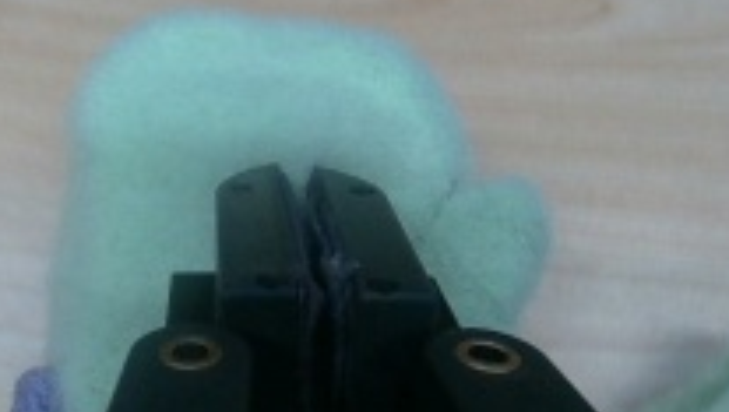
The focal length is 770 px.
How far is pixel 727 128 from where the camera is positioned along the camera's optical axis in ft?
0.654

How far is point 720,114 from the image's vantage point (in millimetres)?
202

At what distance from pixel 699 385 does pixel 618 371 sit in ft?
0.049

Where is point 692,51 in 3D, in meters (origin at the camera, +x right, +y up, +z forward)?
(0.081, 0.039, 0.212)

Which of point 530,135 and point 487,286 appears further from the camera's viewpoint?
point 530,135

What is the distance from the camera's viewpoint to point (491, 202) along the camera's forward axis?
174 mm

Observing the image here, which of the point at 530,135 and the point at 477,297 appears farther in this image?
the point at 530,135

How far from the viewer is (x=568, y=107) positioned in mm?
199

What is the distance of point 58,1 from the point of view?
20.6 cm

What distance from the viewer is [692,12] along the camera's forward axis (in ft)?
0.721

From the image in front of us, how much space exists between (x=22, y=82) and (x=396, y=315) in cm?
15.1

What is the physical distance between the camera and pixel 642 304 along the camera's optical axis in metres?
0.173

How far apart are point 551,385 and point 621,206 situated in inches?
4.79

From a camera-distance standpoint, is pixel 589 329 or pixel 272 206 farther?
pixel 589 329

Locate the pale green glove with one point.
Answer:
(248, 149)

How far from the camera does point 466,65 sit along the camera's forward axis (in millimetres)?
204

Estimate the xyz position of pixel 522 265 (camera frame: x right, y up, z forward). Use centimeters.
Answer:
(3.2, -1.3, 17.0)

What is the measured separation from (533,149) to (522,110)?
12 millimetres
